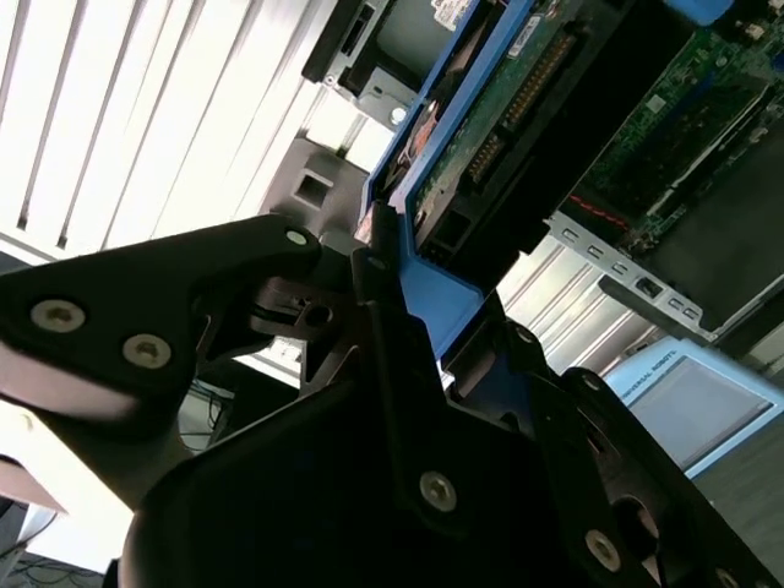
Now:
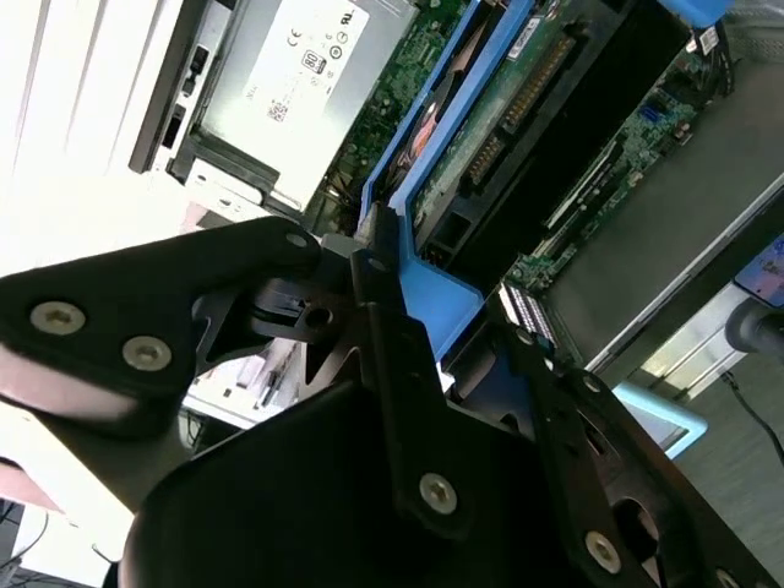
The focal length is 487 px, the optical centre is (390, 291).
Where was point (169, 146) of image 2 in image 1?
[348, 54]
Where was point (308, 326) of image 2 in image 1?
on the gripper
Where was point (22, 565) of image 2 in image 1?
[28, 550]
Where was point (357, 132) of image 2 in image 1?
hidden
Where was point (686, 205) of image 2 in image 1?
out of view
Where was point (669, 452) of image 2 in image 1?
[750, 427]
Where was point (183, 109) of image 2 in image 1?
[371, 12]
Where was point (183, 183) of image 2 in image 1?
[357, 96]
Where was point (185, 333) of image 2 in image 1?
on the gripper
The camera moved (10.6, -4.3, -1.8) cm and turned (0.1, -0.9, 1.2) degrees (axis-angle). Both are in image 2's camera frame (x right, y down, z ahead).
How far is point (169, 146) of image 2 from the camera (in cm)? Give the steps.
Same point in image 1: (348, 54)
Lens distortion: small
With the camera's turn undone = (348, 54) rotated by (-0.1, 0.9, -1.2) degrees = (351, 56)
Parallax in x = 351 - 169 = 182 px
Pixels from centre = 351 - 390 = -39 px
Depth = (focal length * move right - pixels from centre * move ahead) / parallax = (487 * 10.6 - (-39) * (-1.8)) / 182 = (5162.2 - 70.2) / 182 = 5092 / 182 = 28.0 cm
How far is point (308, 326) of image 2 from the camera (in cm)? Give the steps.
Same point in image 1: it moves with the camera, so can't triangulate
Depth by eye ≈ 10.8 cm
